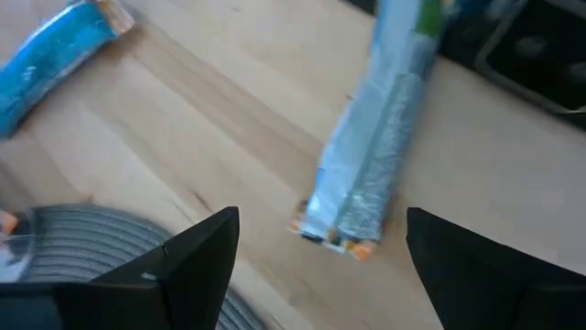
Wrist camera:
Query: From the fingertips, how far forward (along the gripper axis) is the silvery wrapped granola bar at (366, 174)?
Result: Around 0.013 m.
